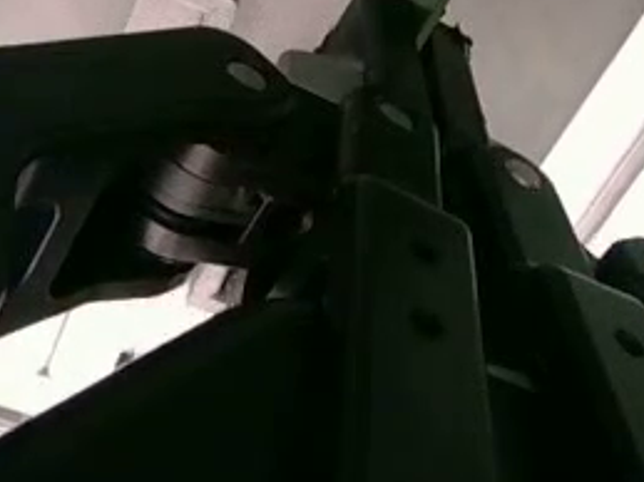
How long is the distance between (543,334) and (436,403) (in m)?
0.025

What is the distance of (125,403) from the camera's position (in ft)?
0.242

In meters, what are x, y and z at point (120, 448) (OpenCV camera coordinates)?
(-0.014, 0.014, 0.070)

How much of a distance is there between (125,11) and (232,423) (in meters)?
0.128

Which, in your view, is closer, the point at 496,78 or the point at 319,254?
the point at 319,254

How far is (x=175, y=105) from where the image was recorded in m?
0.102

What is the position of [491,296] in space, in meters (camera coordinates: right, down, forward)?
(0.019, 0.006, 0.111)

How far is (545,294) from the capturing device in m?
0.100

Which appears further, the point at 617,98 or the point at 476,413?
the point at 617,98

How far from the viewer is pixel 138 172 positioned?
10.6 cm

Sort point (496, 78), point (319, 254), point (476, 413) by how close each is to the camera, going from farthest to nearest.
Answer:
point (496, 78)
point (319, 254)
point (476, 413)

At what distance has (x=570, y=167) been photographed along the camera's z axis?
0.216 metres

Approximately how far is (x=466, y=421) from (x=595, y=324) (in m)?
0.025

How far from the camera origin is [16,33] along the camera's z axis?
0.189m

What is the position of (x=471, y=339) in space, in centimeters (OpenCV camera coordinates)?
(1.3, 0.8, 8.6)

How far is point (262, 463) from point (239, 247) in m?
0.042

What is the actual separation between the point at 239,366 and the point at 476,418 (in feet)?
0.062

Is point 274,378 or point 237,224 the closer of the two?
point 274,378

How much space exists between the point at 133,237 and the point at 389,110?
0.116ft

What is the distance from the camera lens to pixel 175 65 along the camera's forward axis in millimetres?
108

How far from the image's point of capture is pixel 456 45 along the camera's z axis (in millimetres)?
150

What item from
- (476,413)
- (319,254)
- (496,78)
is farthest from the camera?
(496,78)

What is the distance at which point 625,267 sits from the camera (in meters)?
0.118
